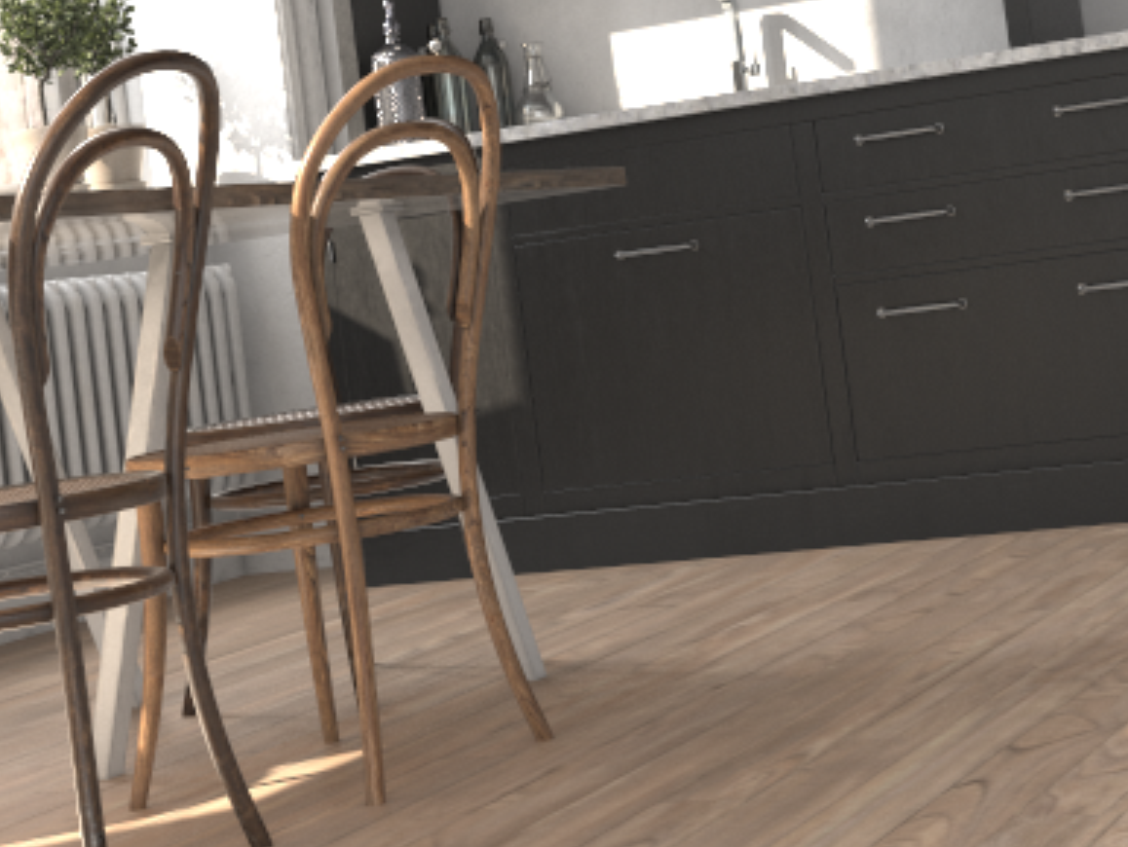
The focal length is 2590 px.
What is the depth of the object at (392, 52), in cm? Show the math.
Endpoints: (388, 0), (391, 127)
True size ~ 29.4 cm
Size in pixels = sqrt((391 - 388)**2 + (127 - 0)**2) = 127 px
Distance from the camera = focal length * true size / size in pixels = 2590 * 29.4 / 127 = 599.6 cm
